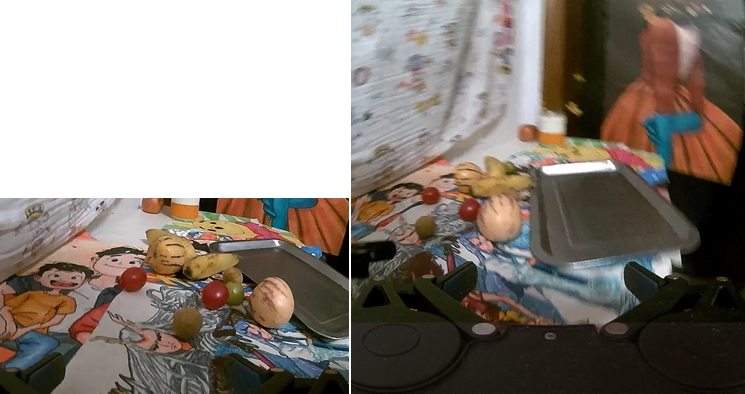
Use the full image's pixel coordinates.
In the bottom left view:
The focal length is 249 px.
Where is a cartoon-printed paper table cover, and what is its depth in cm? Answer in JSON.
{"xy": [35, 316], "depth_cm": 22.8}
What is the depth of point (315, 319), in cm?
25.6
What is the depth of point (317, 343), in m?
0.220
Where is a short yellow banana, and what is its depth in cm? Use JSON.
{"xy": [209, 265], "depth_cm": 33.0}
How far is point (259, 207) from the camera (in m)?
0.862
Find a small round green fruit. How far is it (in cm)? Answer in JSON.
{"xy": [235, 293], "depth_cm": 27.3}
